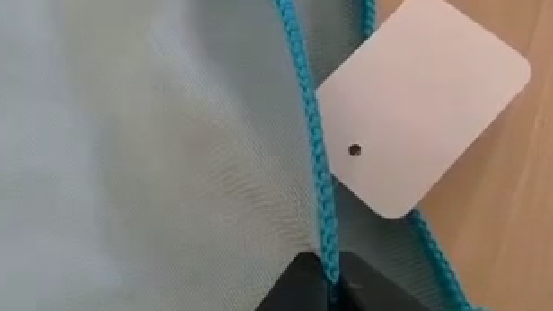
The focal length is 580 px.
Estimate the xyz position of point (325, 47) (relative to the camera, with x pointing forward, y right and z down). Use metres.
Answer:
(0.160, 0.013, -0.029)

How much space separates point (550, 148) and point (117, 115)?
11.4 centimetres

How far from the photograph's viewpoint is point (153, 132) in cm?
15.1

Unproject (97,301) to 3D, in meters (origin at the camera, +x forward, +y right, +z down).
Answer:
(0.141, -0.044, 0.036)

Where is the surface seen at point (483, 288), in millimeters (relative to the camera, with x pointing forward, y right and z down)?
(144, 52, 33)

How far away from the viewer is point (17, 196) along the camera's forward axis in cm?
14.8

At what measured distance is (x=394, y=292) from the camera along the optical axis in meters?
0.084

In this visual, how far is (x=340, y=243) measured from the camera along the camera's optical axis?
5.69 inches

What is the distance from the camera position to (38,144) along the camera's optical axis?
15.2 centimetres

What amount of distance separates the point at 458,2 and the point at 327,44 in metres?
0.039

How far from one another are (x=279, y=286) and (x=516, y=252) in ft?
0.277

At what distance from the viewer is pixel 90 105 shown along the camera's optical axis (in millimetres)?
154

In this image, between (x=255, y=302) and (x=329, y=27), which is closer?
(x=255, y=302)

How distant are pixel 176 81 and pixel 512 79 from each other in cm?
8.6

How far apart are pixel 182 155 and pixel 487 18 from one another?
91 millimetres

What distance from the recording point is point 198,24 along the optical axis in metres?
0.156

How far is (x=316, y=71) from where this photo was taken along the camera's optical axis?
158 millimetres

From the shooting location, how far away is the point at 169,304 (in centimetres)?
14.1

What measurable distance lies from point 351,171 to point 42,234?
0.261ft
